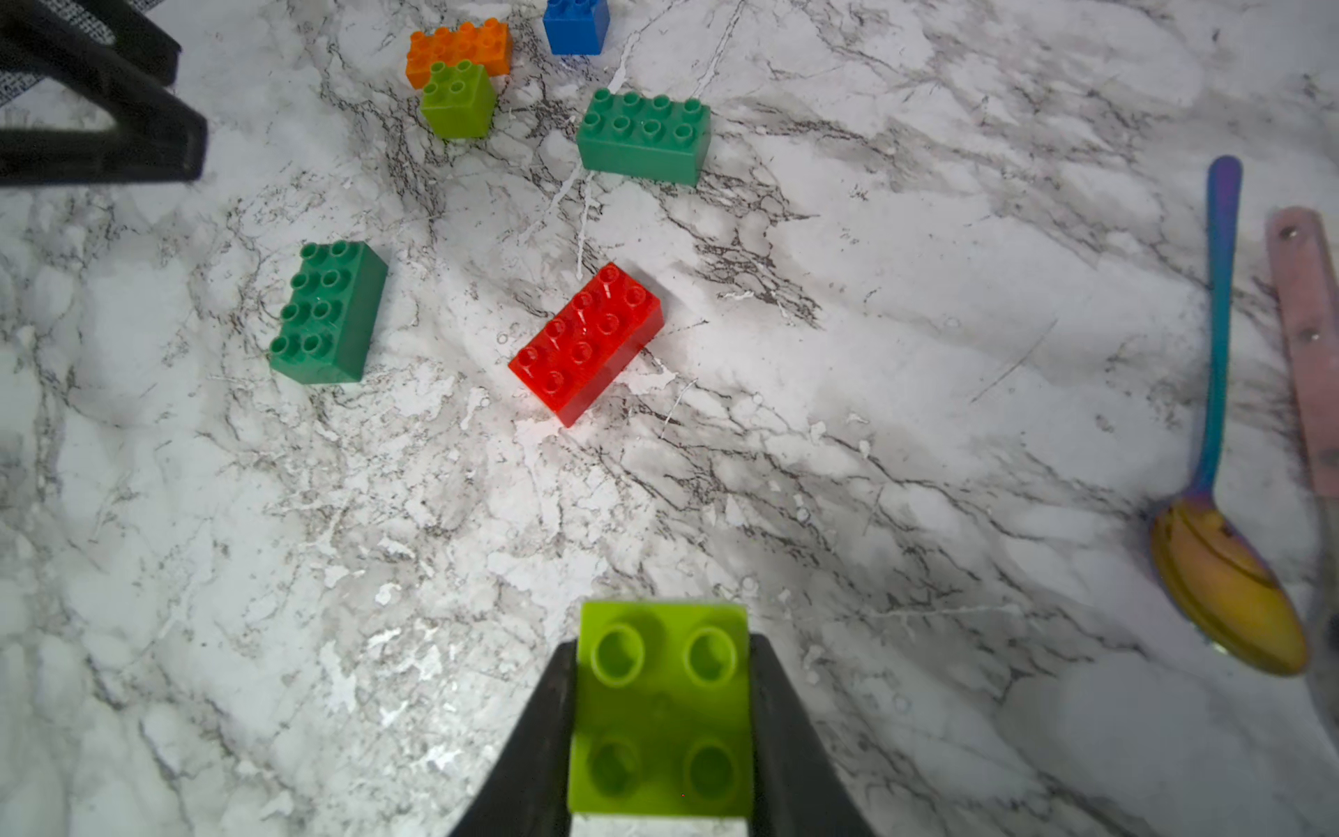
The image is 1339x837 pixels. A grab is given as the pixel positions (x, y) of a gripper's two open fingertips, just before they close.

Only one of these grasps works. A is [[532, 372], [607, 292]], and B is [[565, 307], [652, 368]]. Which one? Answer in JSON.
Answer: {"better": "B", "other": "too_narrow"}

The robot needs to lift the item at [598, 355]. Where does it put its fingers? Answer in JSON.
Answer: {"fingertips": [[517, 420], [654, 279]]}

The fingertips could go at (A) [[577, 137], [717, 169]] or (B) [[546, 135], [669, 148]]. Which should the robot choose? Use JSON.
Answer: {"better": "A", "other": "finger_hits_object"}

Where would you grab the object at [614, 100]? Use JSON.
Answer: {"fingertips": [[568, 149], [718, 179]]}

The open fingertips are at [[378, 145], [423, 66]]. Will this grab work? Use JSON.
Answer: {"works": false, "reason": "misses"}

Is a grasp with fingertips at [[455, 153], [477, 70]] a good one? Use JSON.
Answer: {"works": true}

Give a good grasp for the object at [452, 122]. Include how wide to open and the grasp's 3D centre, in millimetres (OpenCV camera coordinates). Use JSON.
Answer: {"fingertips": [[428, 163], [503, 62]], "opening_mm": 83, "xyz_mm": [-112, -166, 283]}

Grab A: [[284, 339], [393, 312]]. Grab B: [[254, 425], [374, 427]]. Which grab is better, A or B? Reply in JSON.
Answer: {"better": "A", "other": "misses"}

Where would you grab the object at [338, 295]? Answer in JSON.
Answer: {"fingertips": [[292, 396], [388, 250]]}

